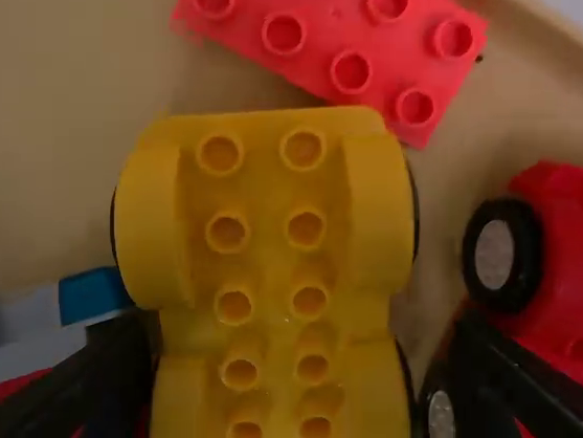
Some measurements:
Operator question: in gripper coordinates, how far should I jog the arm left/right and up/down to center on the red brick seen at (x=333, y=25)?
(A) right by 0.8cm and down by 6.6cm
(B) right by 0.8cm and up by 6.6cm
B
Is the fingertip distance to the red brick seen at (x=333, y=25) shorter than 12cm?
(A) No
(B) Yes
B
